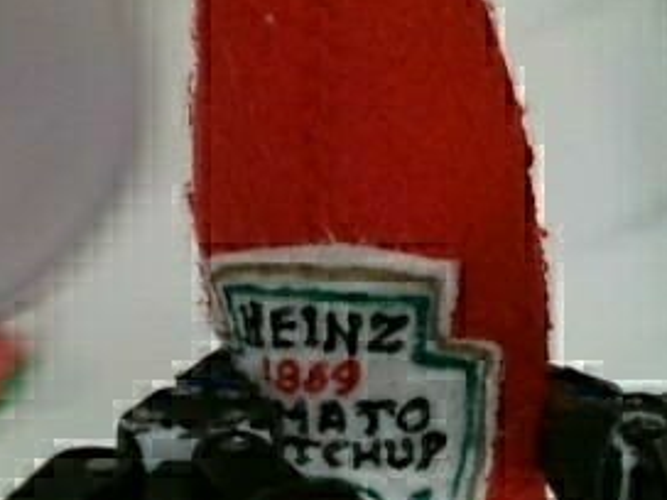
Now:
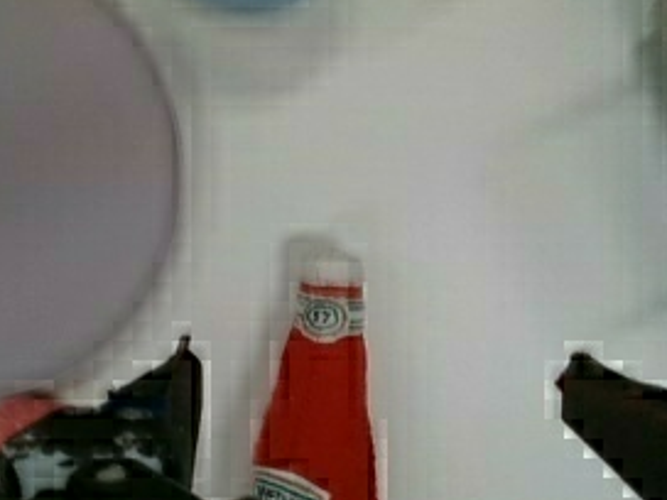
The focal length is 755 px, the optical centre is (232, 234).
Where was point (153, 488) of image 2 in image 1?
on the gripper
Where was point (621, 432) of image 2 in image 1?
on the gripper
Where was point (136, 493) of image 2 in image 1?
on the gripper
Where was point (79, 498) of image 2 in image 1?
on the gripper
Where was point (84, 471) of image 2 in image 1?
on the gripper
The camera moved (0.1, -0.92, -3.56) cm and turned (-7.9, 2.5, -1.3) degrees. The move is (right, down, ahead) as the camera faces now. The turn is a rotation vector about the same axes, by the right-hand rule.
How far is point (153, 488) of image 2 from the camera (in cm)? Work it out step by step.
Same point in image 1: it moves with the camera, so can't triangulate
Depth ≈ 9.8 cm
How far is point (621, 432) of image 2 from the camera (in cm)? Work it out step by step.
Same point in image 1: it moves with the camera, so can't triangulate
Depth ≈ 14.9 cm
